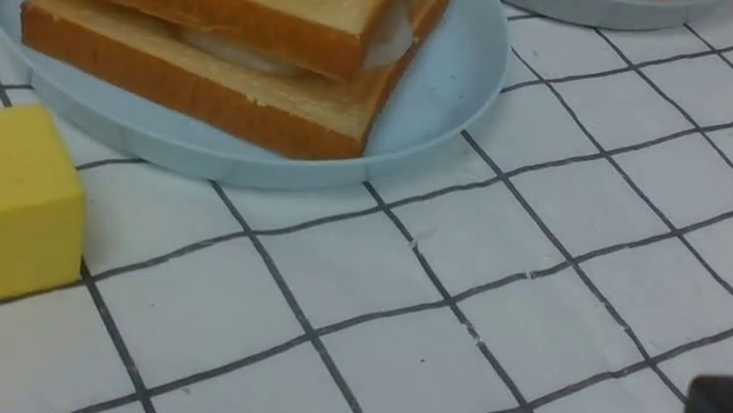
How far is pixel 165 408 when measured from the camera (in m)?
0.263

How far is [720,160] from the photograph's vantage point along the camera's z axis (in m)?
0.399

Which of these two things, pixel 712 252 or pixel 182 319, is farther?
pixel 712 252

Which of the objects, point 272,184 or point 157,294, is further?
point 272,184

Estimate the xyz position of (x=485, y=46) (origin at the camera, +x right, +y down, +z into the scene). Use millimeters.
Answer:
(44, -60, 395)

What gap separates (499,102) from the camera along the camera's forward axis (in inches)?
15.34

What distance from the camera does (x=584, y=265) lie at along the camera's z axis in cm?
33.9

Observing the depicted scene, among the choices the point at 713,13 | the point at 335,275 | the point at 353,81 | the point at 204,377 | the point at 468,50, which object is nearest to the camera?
the point at 204,377

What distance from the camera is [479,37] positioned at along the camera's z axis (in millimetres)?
400

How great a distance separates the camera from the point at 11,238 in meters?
0.258

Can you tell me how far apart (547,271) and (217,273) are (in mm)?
104

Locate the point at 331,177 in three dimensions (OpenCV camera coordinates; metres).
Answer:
(-0.011, -0.009, 0.322)

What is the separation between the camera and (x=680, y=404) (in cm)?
30.7

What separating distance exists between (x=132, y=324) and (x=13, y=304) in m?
0.031

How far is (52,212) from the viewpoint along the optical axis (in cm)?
25.9

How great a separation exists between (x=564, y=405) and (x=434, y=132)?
0.352 ft

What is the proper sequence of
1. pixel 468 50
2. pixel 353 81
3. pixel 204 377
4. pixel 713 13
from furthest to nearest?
1. pixel 713 13
2. pixel 468 50
3. pixel 353 81
4. pixel 204 377

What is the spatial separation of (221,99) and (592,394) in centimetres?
14.2

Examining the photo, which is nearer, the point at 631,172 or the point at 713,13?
the point at 631,172

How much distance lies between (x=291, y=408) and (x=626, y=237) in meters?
0.140

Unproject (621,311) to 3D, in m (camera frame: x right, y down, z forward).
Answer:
(0.078, 0.032, 0.328)

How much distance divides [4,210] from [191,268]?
0.200 feet

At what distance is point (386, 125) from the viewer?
0.360 meters
